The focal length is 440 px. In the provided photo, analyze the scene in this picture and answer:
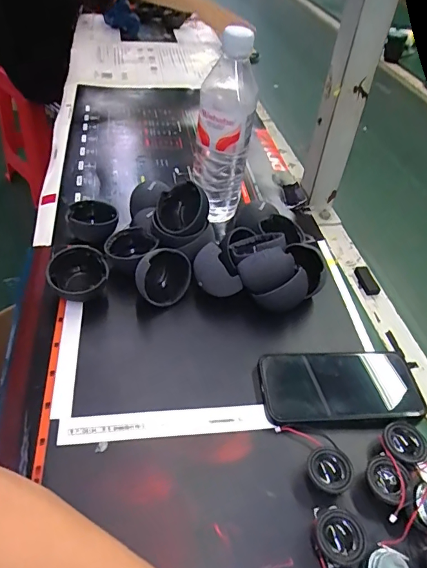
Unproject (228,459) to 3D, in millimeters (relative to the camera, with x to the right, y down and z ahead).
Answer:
(12, 146, 365)

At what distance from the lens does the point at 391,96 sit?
91.9 cm

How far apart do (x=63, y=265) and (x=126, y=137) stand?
0.36 meters

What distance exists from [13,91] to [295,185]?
151.8 centimetres

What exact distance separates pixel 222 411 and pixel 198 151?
343 mm

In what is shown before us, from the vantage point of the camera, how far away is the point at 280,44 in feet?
3.53

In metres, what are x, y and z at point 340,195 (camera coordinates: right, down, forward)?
(0.190, -0.132, 0.653)

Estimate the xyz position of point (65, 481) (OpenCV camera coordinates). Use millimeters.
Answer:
(-115, 153, 340)

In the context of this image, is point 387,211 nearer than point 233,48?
No

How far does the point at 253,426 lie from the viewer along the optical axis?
0.39 meters

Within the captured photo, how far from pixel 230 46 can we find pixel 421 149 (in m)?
0.55

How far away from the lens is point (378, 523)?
0.34 meters

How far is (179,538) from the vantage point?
1.030 ft

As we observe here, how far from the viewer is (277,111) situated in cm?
103.7

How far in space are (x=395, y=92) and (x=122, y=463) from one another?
926 millimetres

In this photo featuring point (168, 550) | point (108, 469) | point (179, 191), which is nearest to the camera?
point (168, 550)

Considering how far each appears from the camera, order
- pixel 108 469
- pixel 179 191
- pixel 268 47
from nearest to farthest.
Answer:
pixel 108 469
pixel 179 191
pixel 268 47

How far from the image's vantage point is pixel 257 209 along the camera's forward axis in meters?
0.57

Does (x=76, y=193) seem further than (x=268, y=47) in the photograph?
No

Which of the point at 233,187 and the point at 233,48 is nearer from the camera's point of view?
the point at 233,48

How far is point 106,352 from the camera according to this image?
1.472 feet

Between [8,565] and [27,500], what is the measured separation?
36 millimetres

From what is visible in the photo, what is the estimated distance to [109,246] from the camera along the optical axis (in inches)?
19.65
